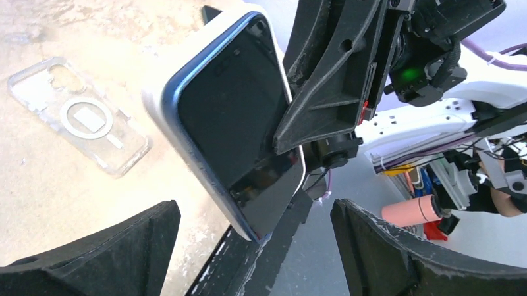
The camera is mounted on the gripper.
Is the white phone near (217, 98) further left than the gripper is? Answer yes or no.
yes

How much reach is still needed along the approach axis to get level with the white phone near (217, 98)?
Roughly 20 millimeters ahead of the tips.

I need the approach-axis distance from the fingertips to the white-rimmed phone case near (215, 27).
Still 38 millimeters.

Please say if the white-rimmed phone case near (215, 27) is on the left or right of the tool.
The white-rimmed phone case near (215, 27)? left.

